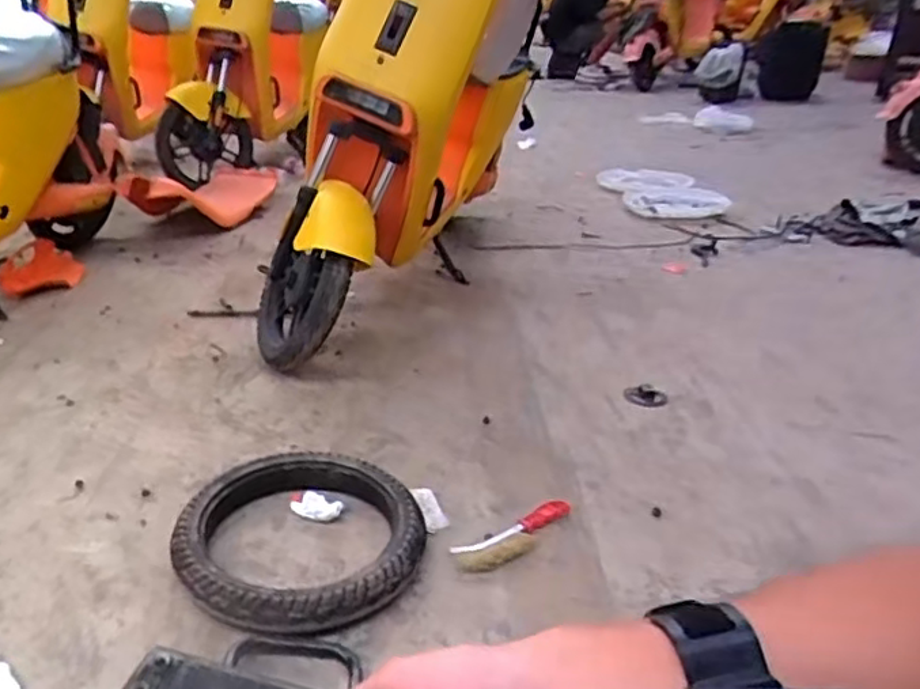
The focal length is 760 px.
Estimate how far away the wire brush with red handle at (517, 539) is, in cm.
115.0
